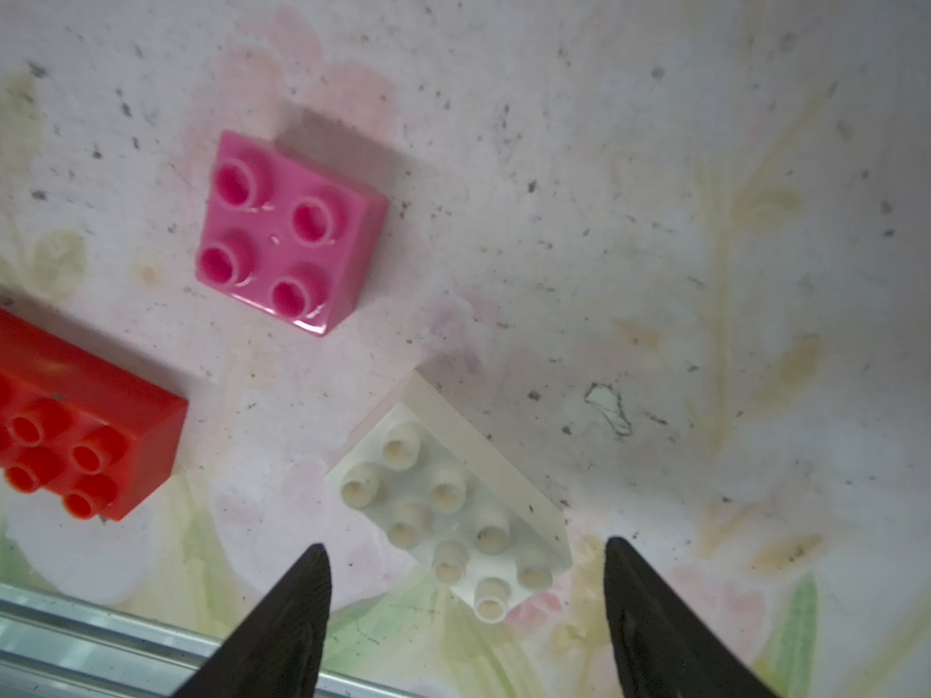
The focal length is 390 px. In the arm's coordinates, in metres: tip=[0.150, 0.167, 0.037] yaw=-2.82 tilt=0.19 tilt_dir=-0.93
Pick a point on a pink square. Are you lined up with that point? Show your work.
Pink square: pixel (287, 232)
Going straight down, the gripper lands at: (467, 540)
Gap right in the image: about -0.039 m
Gap up in the image: about 0.072 m
Image right, in the arm's axes = (cos(yaw), sin(yaw)) = (cos(-2.82), sin(-2.82)) = (-0.949, -0.316)
Image up, in the arm's axes = (-sin(yaw), cos(yaw)) = (0.316, -0.949)
Move = gap right * image right + gap up * image up = -0.039 * (-0.949, -0.316) + 0.072 * (0.316, -0.949) = (0.060, -0.056) m
New position = tip + move = (0.150, 0.167) + (0.060, -0.056) = (0.210, 0.111) m
Length of the move = sqrt(0.060^2 + (-0.056)^2) = 0.082 m
Lined up (within 0.02 m)? 0.082 >= 0.02, so no
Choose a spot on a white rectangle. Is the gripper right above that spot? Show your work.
White rectangle: pixel (452, 514)
Going straight down, the gripper lands at: (467, 540)
Gap right in the image: about -0.003 m
Gap up in the image: about 0.006 m
Image right, in the arm's axes = (cos(yaw), sin(yaw)) = (cos(-2.82), sin(-2.82)) = (-0.949, -0.316)
Image up, in the arm's axes = (-sin(yaw), cos(yaw)) = (0.316, -0.949)
Move = gap right * image right + gap up * image up = -0.003 * (-0.949, -0.316) + 0.006 * (0.316, -0.949) = (0.005, -0.005) m
New position = tip + move = (0.150, 0.167) + (0.005, -0.005) = (0.155, 0.162) m
Length of the move = sqrt(0.005^2 + (-0.005)^2) = 0.007 m
Lined up (within 0.02 m)? 0.007 < 0.02, so yes
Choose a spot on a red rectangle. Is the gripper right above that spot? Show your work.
Red rectangle: pixel (37, 417)
Going straight down, the gripper lands at: (467, 540)
Gap right in the image: about -0.109 m
Gap up in the image: about 0.029 m
Image right, in the arm's axes = (cos(yaw), sin(yaw)) = (cos(-2.82), sin(-2.82)) = (-0.949, -0.316)
Image up, in the arm's axes = (-sin(yaw), cos(yaw)) = (0.316, -0.949)
Move = gap right * image right + gap up * image up = -0.109 * (-0.949, -0.316) + 0.029 * (0.316, -0.949) = (0.113, 0.007) m
New position = tip + move = (0.150, 0.167) + (0.113, 0.007) = (0.263, 0.174) m
Length of the move = sqrt(0.113^2 + 0.007^2) = 0.113 m
Lined up (within 0.02 m)? 0.113 >= 0.02, so no
